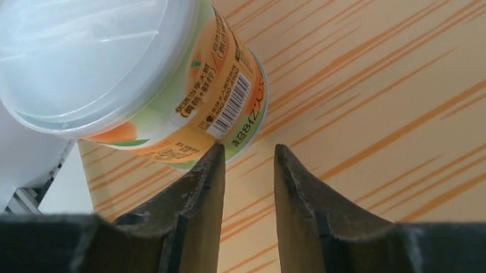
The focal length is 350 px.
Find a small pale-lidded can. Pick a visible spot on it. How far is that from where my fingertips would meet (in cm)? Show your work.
Where the fingertips would meet: pixel (248, 149), depth ≈ 14.9 cm
Small pale-lidded can: pixel (113, 53), depth ≈ 9.7 cm
Ahead = object depth - fingertip depth = 9.7 - 14.9 = -5.2 cm
Right of the fingertips ≈ -3.7 cm
Down from the fingertips ≈ -3.3 cm
Straight-line distance = √(ahead² + right² + down²) = √((-5.2)² + (-3.7)² + (-3.3)²) = 7.2 cm
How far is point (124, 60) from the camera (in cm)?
9.5
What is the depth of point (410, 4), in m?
0.160
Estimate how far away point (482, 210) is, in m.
0.128
